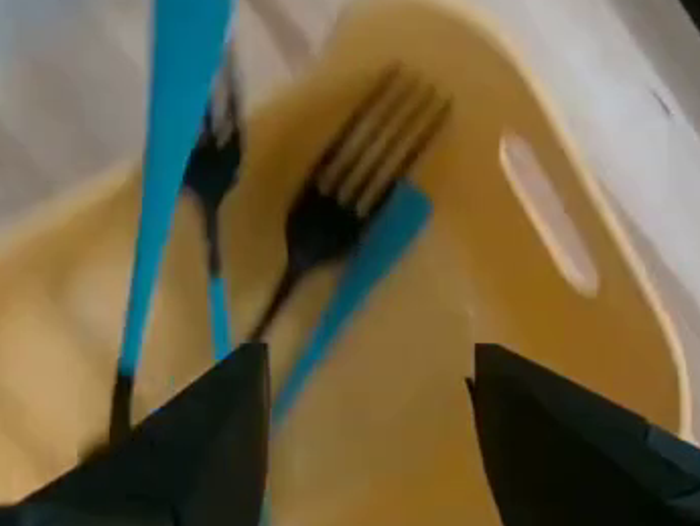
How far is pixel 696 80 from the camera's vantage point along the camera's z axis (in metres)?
0.255

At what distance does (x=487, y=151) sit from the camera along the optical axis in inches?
7.11

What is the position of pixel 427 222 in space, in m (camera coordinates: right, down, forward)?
(0.025, -0.014, 0.220)

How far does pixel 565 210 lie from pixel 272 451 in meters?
0.121

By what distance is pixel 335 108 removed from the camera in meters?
0.187

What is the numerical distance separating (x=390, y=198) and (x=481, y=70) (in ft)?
0.183

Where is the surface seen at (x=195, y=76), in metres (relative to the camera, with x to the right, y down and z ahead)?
(-0.037, -0.045, 0.157)

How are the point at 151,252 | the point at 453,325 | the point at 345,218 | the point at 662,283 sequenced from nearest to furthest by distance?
the point at 151,252 < the point at 345,218 < the point at 453,325 < the point at 662,283

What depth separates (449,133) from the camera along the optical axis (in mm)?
185

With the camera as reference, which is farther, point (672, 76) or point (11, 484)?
point (672, 76)

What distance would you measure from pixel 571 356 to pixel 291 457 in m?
0.095

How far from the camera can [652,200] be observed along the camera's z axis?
251mm

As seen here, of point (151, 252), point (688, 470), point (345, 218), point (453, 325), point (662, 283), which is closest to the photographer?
point (688, 470)

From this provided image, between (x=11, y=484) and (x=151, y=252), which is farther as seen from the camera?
(x=11, y=484)

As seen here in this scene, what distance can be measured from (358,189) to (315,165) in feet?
0.049

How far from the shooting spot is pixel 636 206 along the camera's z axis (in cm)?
25.0

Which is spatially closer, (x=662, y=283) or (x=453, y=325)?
(x=453, y=325)

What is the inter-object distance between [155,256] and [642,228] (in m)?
0.179

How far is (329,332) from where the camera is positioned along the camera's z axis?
8.76 inches

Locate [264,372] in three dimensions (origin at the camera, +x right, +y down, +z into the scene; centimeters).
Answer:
(-1.2, 1.6, 9.4)

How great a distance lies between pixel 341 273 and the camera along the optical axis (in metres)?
0.221

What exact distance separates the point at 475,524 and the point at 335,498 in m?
0.054

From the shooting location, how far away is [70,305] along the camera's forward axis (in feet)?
0.687
